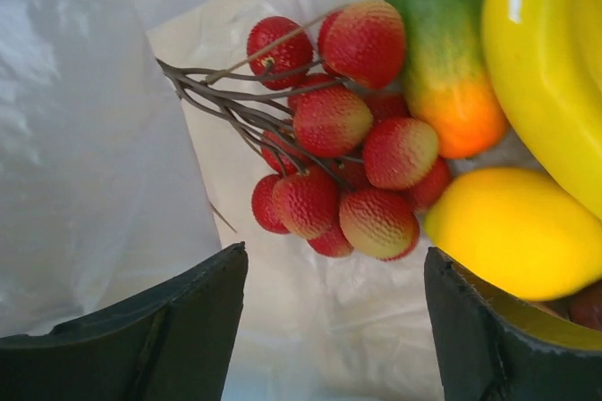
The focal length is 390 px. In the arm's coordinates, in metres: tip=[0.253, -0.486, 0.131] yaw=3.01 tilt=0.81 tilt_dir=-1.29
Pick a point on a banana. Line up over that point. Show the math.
Banana: at (583, 144)
Going straight down, the gripper lands at: (376, 228)
Offset right in the image ≈ 0.089 m
Offset up in the image ≈ 0.043 m
Image right, in the arm's axes = (cos(yaw), sin(yaw)) = (cos(3.01), sin(3.01)) = (-0.991, 0.131)
Image up, in the arm's axes = (-sin(yaw), cos(yaw)) = (-0.131, -0.991)
Move = offset right × image right + offset up × image up = 0.089 × (-0.991, 0.131) + 0.043 × (-0.131, -0.991) = (-0.094, -0.031) m
Goal = tip + move = (0.253, -0.486) + (-0.094, -0.031) = (0.159, -0.517) m
Length of the move = √((-0.094)² + (-0.031)²) = 0.099 m
Lined up before the move (within 0.02 m)? 0.099 ≥ 0.02, so no
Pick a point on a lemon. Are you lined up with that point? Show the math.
Lemon: at (507, 222)
Going straight down, the gripper lands at: (376, 228)
Offset right in the image ≈ 0.061 m
Offset up in the image ≈ 0.005 m
Image right, in the arm's axes = (cos(yaw), sin(yaw)) = (cos(3.01), sin(3.01)) = (-0.991, 0.131)
Image up, in the arm's axes = (-sin(yaw), cos(yaw)) = (-0.131, -0.991)
Move = offset right × image right + offset up × image up = 0.061 × (-0.991, 0.131) + 0.005 × (-0.131, -0.991) = (-0.061, 0.003) m
Goal = tip + move = (0.253, -0.486) + (-0.061, 0.003) = (0.192, -0.483) m
Length of the move = √((-0.061)² + 0.003²) = 0.061 m
Lined up (within 0.02 m)? 0.061 ≥ 0.02, so no
